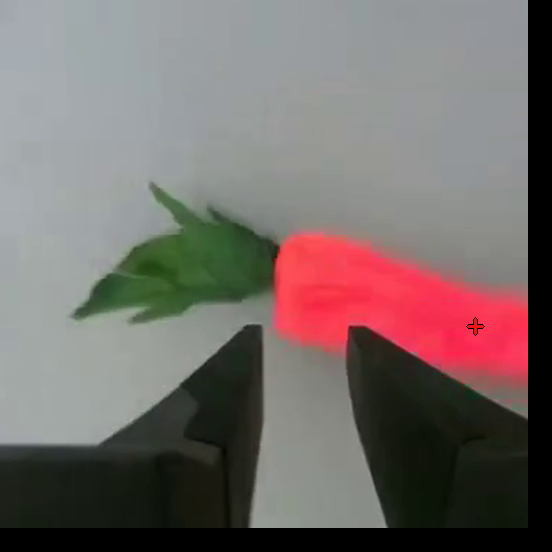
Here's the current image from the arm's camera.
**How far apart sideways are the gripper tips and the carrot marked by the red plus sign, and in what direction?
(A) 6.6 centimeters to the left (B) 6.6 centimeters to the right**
B

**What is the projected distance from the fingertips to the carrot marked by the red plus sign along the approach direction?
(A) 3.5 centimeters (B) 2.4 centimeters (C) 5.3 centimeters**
C

